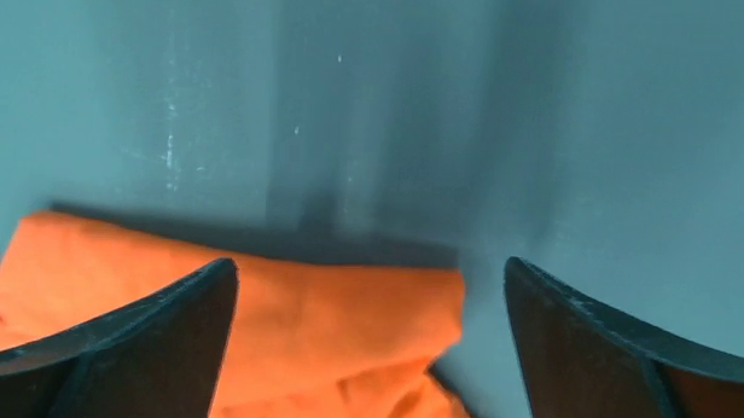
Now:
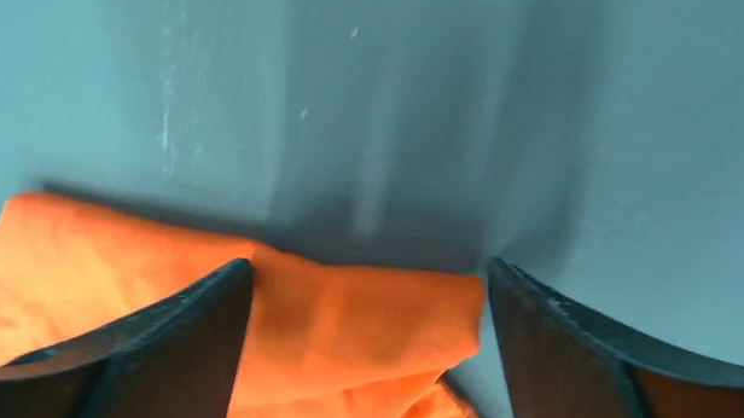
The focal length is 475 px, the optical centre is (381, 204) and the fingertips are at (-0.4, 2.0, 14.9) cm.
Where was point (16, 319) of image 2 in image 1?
[28, 331]
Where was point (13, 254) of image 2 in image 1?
[23, 270]
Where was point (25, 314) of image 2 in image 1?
[38, 325]
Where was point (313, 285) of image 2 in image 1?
[310, 287]
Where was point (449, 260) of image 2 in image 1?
[435, 258]
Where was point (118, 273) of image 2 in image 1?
[125, 283]
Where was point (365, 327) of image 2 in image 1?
[358, 322]
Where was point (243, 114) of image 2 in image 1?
[241, 132]
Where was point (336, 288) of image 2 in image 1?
[331, 288]
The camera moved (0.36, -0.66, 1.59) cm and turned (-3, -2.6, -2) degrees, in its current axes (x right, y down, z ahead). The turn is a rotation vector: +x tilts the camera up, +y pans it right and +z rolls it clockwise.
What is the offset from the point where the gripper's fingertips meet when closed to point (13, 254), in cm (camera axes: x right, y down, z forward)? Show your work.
Match in image 1: (23, 270)
Lens distortion: small
Without the rotation = (23, 270) rotated by (3, 2.6, 2) degrees = (56, 231)
Parallax in x = 56 − 13 = 43 px
Pixels from centre = 56 − 381 = -325 px
Depth = (focal length × move right − pixels from centre × move ahead) / parallax = (475 × 0.36 − (-325) × 1.59) / 43 = (171 − (-516.75)) / 43 = 687.75 / 43 = 16.0 cm
Right of the camera ≈ -12.6 cm
Down from the camera ≈ 1.7 cm
From the fingertips = (right, down, depth) − fingertips = (-12.6, 1.7, 16.0) − (-0.4, 2.0, 14.9) = (-12.2, -0.3, 1.1) cm
Between the fingers? no
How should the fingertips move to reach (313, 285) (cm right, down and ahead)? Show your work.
Match in image 1: (310, 287)
Lens distortion: small
Without the rotation = (310, 287) rotated by (3, 2.6, 2) degrees = (330, 259)
Parallax in y = 259 − 285 = -26 px
Pixels from centre = 259 − 204 = 55 px
Depth = (focal length × move down − pixels from centre × move ahead) / parallax = (475 × (-0.66) − 55 × 1.59) / (-26) = (-313.5 − 87.45) / (-26) = -400.95 / (-26) = 15.4 cm
Right of the camera = (x − centre x) × depth / focal length = (313 − 381) × 15.4 / 475 = -2.2 cm
Down from the camera = (y − centre y) × depth / focal length = (285 − 204) × 15.4 / 475 = 2.6 cm
From the fingertips = (right, down, depth) − fingertips = (-2.2, 2.6, 15.4) − (-0.4, 2.0, 14.9) = (-1.8, 0.6, 0.5) cm
Between the fingers? yes
